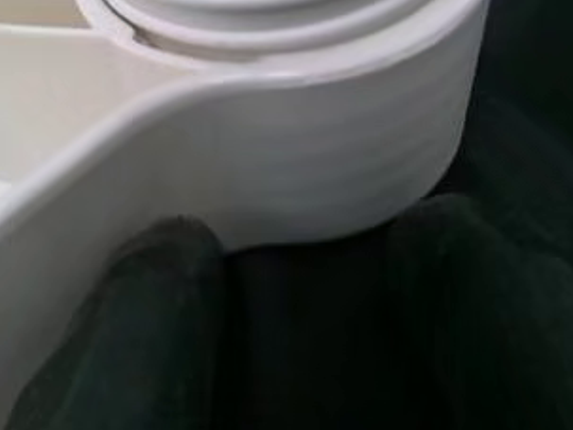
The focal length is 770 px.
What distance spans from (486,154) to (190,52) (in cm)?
5.6

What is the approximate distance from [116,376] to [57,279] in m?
0.02

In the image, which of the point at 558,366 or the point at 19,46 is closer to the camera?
the point at 558,366

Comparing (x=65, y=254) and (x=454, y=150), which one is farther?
(x=454, y=150)

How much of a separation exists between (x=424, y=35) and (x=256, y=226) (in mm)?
35

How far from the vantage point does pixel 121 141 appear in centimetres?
7.8

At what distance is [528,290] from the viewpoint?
7.1cm

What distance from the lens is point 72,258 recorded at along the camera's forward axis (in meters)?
0.08

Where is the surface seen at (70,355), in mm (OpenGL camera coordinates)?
(-19, -12, -66)

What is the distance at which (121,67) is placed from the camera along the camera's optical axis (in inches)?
3.45

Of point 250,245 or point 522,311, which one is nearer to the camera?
point 522,311

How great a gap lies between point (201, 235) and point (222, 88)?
0.02m

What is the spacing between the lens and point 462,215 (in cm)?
8.6

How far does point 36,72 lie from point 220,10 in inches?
1.36

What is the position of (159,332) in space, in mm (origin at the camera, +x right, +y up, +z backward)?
(-11, -10, -67)

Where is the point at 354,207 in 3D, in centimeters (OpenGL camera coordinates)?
(0.9, 0.1, -10.2)

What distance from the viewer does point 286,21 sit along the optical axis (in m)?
0.08

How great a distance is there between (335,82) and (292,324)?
0.04 meters

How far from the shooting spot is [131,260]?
0.08 metres

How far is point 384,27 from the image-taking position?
3.18 inches

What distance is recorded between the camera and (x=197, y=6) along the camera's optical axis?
7.6 cm
